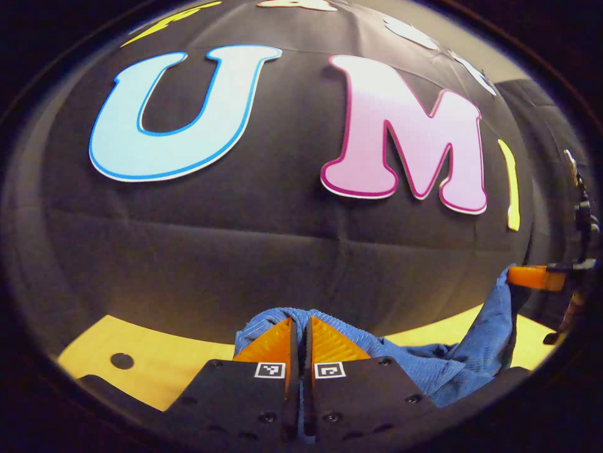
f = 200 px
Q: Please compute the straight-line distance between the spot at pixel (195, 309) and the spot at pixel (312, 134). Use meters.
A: 0.357 meters
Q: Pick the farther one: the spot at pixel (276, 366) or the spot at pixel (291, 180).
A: the spot at pixel (291, 180)
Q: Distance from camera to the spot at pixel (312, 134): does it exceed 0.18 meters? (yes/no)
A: yes
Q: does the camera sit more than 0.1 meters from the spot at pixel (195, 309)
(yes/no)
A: yes
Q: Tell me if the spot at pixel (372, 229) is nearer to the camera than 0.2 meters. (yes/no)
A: no
